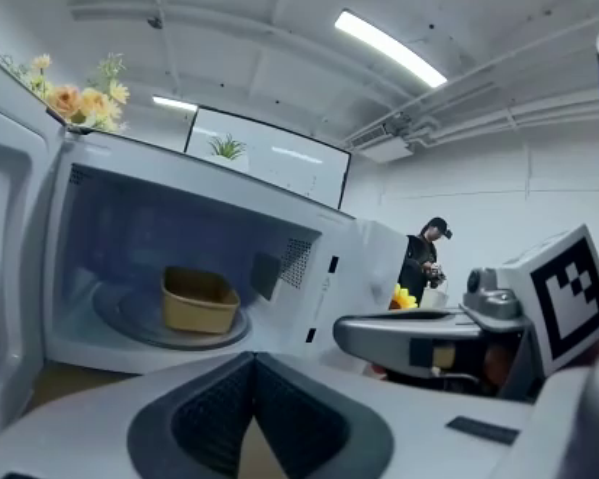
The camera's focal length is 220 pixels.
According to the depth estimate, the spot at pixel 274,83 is 324 centimeters from the camera.
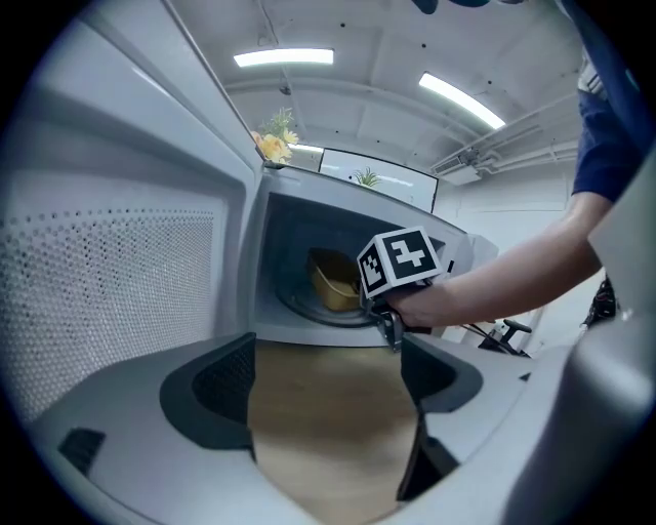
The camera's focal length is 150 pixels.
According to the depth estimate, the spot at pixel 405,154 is 339 centimeters from the camera.
